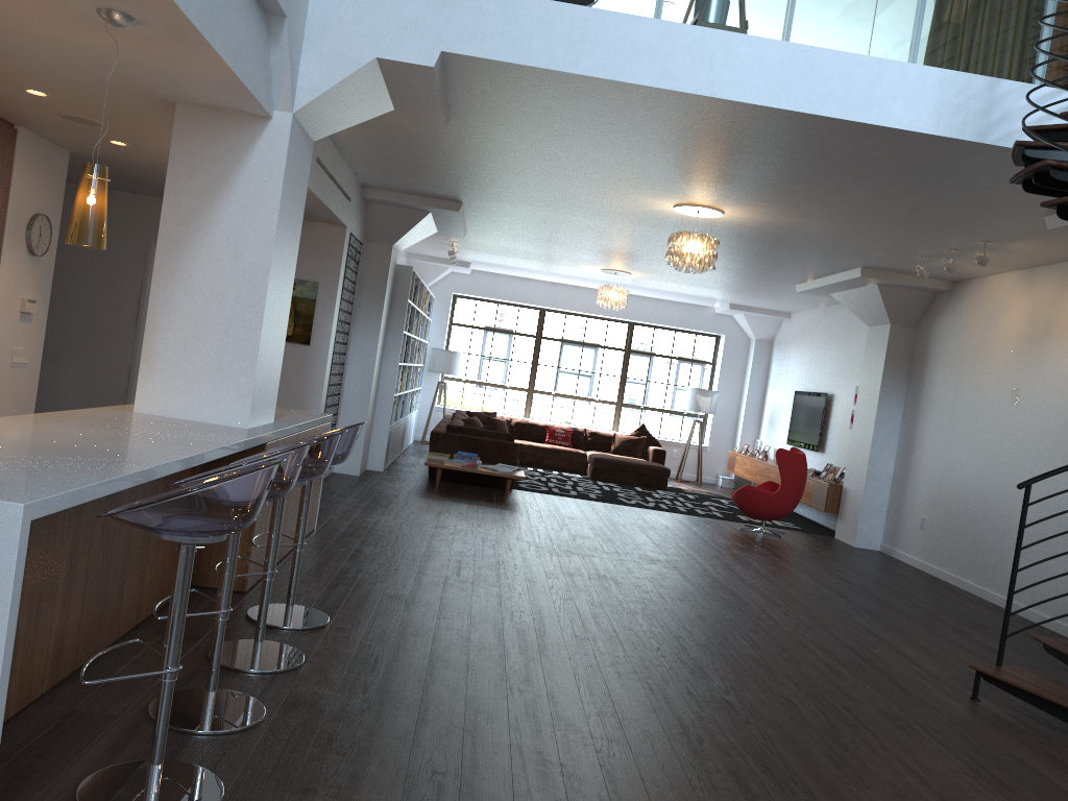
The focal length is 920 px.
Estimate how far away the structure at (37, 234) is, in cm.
658.3
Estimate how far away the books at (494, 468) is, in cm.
1031.5
